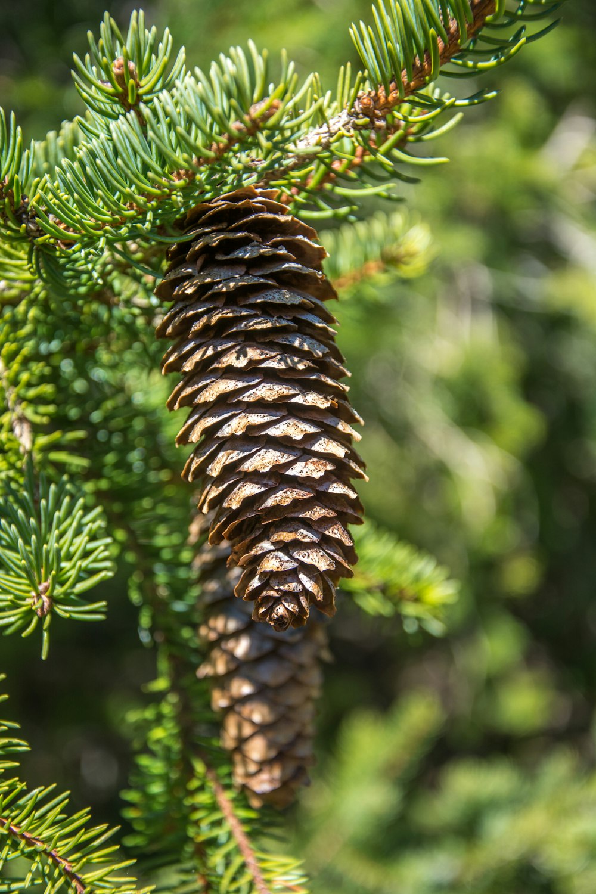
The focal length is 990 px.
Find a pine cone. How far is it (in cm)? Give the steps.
Position in the image: (263, 402)
Edges: (230, 194), (302, 623)
Apparent size = √((302 - 230)² + (623 - 194)²) = 435 px
Actual size ≈ 10.2 cm
Depth = focal length × actual size / apparent size = 990 × 10.2 / 435 = 23.2 cm
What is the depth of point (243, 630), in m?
0.280
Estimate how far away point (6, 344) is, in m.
0.267
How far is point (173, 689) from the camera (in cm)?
29.9
